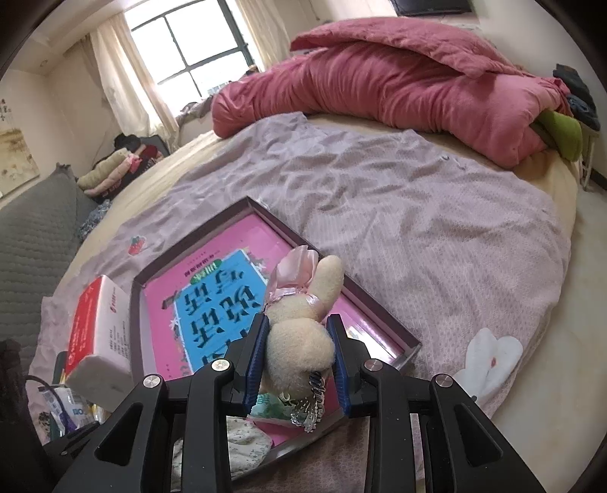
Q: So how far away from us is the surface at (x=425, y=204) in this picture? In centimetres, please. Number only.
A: 23.3
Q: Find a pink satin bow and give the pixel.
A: (x=293, y=273)
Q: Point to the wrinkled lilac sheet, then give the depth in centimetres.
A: (x=398, y=212), 24.0 centimetres
